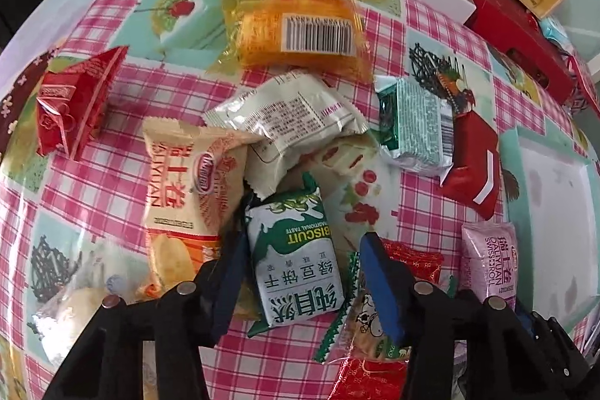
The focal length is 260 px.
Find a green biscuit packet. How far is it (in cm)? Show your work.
Pixel: (289, 235)
Opposite edges: (251, 260), (332, 243)
Apparent span = sqrt((332 - 251)^2 + (260 - 243)^2) = 83 px
Actual span ≈ 4.0 cm
Depth = focal length * actual span / apparent span = 260 * 4.0 / 83 = 12.5 cm
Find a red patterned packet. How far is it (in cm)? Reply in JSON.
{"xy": [87, 84], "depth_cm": 10.5}
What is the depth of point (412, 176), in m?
0.178
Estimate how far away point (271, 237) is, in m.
0.119
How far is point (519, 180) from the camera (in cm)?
17.5
